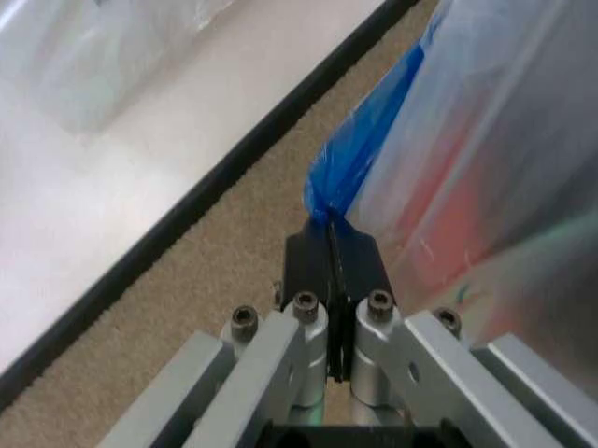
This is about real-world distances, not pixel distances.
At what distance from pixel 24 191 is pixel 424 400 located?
34.2 centimetres

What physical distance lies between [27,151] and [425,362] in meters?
0.318

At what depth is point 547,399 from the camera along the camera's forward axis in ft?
0.204

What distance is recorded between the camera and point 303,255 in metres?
0.115

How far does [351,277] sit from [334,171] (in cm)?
4.5

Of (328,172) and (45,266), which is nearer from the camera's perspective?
(328,172)

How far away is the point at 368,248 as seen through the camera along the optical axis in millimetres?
116

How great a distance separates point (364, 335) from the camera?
0.294ft

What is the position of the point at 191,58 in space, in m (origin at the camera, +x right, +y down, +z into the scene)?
(-0.105, -0.124, 0.297)

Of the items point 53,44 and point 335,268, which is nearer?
point 335,268

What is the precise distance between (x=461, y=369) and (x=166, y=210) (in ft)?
1.351

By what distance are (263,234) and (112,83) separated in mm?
248

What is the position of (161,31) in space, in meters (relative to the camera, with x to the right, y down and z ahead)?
(-0.105, -0.112, 0.230)

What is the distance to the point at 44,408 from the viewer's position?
0.430 metres

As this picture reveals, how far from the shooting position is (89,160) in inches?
11.46

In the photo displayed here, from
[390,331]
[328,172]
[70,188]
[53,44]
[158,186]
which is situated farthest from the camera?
[158,186]

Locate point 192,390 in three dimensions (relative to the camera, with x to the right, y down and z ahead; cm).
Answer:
(-2.4, 2.8, 6.8)

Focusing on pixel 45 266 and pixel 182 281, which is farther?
pixel 182 281

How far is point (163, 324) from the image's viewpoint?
1.416 ft

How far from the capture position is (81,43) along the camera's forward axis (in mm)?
198

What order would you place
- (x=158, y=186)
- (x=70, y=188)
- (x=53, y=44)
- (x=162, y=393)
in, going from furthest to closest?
1. (x=158, y=186)
2. (x=70, y=188)
3. (x=53, y=44)
4. (x=162, y=393)

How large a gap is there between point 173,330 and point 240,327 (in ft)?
1.265

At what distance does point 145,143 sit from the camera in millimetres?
324
